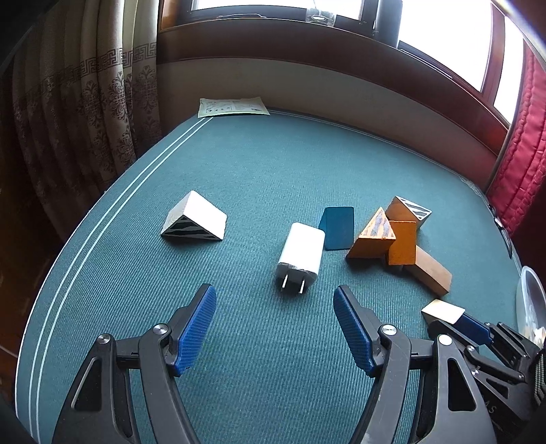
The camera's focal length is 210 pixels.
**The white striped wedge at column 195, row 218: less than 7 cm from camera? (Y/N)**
N

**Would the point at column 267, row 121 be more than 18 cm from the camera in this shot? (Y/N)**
Y

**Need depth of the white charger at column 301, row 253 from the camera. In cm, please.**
15.3 cm

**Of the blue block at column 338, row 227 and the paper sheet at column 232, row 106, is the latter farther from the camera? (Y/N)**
Y

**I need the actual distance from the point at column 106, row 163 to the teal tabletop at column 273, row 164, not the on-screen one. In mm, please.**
556 mm

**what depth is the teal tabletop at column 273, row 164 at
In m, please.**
0.264 m

